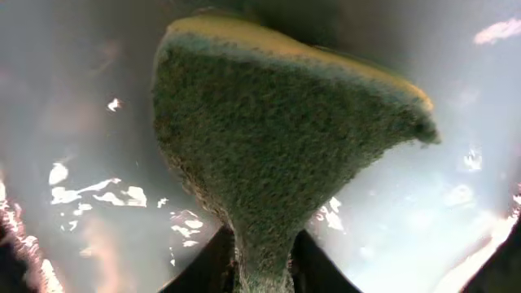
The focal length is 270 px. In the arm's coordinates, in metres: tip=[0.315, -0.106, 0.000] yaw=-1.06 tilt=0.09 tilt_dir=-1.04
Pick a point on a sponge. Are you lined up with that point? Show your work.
Sponge: pixel (281, 115)
Where the gripper would land: (259, 240)
Gap right in the image ~ 0.004 m
Gap up in the image ~ 0.050 m
Image right, in the arm's axes = (cos(yaw), sin(yaw)) = (cos(-1.06), sin(-1.06)) = (0.489, -0.872)
Image up, in the arm's axes = (-sin(yaw), cos(yaw)) = (0.872, 0.489)
Move = gap right * image right + gap up * image up = 0.004 * (0.489, -0.872) + 0.050 * (0.872, 0.489) = (0.046, 0.021) m
Goal = tip + move = (0.315, -0.106) + (0.046, 0.021) = (0.361, -0.085) m
Length of the move = sqrt(0.046**2 + 0.021**2) = 0.051 m
Lined up (within 0.02 m)? 0.051 >= 0.02, so no
